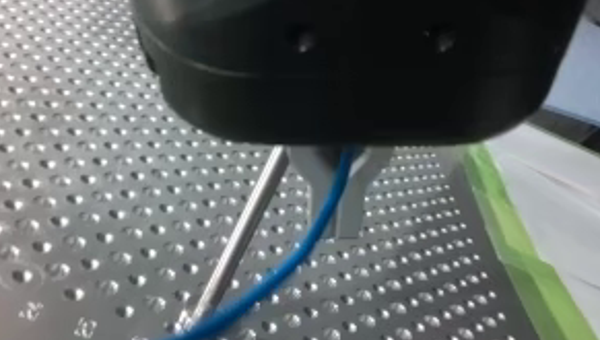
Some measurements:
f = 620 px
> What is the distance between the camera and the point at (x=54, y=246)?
25.5 centimeters.
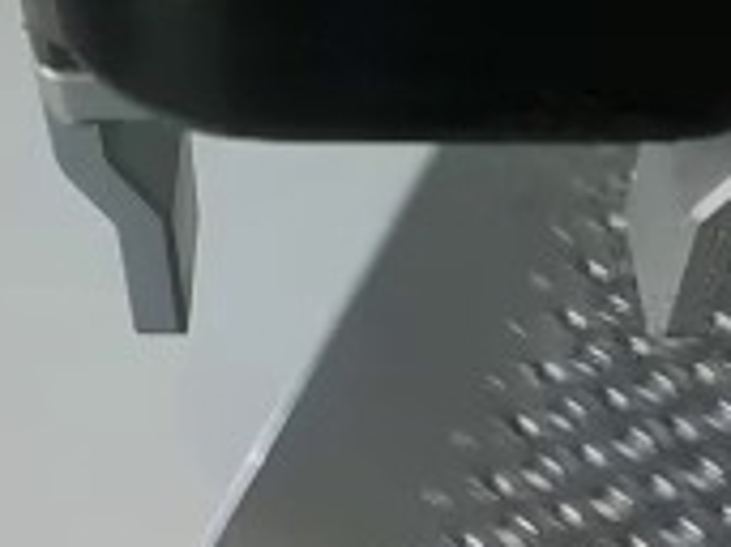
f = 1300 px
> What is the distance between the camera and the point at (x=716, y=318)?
39.6 centimeters.
